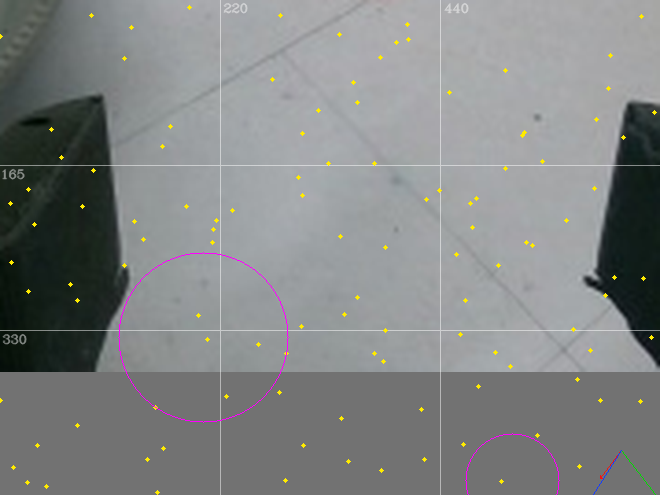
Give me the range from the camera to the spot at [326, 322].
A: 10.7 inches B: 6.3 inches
B: 6.3 inches
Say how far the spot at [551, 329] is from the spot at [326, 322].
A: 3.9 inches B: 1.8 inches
B: 1.8 inches
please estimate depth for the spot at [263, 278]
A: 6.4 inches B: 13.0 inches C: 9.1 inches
A: 6.4 inches
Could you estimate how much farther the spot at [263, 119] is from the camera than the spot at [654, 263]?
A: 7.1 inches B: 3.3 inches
B: 3.3 inches
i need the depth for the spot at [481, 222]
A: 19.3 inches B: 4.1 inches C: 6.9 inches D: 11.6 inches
C: 6.9 inches
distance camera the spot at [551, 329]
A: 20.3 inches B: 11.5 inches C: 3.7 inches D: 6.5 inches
D: 6.5 inches
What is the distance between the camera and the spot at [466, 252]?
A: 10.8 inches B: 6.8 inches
B: 6.8 inches
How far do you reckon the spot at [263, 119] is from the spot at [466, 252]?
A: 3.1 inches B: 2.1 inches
B: 2.1 inches
